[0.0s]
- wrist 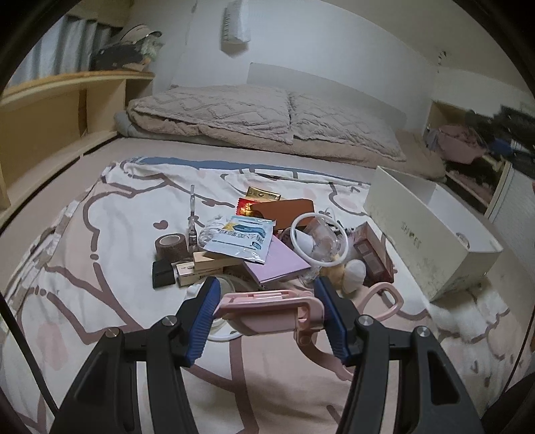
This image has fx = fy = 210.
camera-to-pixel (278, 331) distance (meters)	0.098
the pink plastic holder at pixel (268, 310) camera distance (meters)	0.099
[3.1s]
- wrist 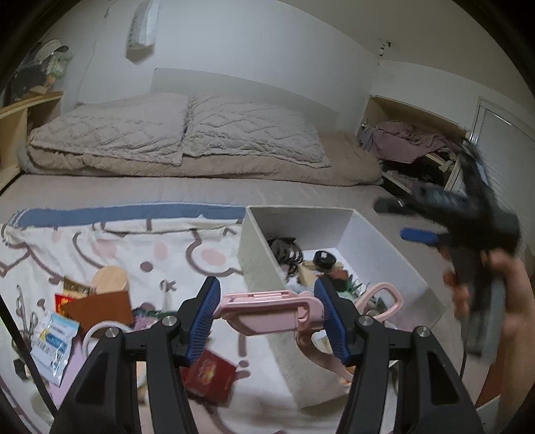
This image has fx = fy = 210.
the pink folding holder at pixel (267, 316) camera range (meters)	0.100
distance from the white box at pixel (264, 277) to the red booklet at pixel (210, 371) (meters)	0.142
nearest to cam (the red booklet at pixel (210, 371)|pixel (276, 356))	red booklet at pixel (210, 371)
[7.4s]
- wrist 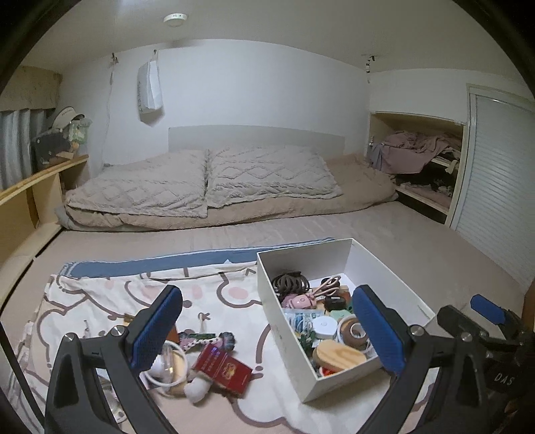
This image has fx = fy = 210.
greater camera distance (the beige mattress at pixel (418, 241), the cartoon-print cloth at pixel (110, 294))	beige mattress
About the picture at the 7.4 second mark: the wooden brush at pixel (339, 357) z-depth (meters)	0.256
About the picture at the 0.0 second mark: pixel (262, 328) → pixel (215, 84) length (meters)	1.210
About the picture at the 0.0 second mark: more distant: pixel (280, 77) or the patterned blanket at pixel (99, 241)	pixel (280, 77)
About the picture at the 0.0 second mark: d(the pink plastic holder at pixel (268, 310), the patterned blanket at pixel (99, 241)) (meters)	0.268
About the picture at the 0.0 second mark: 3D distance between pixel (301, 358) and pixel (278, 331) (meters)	0.106
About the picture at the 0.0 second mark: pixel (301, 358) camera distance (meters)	0.170
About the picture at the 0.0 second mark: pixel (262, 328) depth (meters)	0.098
